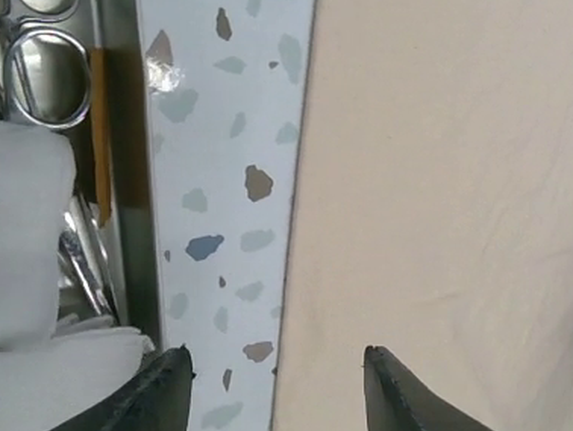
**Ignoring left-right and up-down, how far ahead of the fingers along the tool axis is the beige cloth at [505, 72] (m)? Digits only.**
0.274

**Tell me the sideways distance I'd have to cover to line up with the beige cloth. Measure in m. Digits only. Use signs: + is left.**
-0.141

